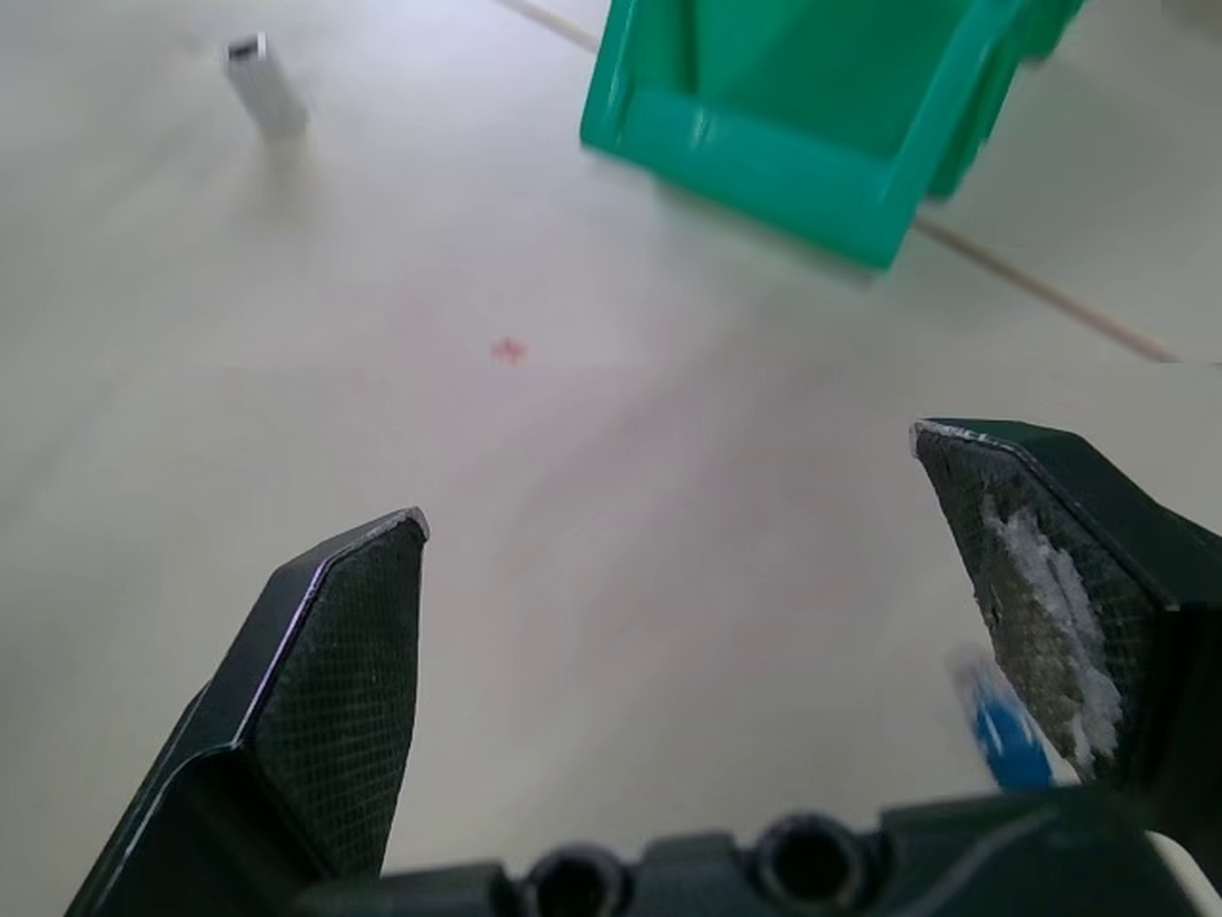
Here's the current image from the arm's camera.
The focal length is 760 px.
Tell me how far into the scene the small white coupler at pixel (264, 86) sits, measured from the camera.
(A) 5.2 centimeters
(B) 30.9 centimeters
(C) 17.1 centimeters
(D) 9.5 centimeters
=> B
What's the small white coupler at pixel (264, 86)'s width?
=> 2.1 centimeters
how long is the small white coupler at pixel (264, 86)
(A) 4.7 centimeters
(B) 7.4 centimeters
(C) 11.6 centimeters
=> A
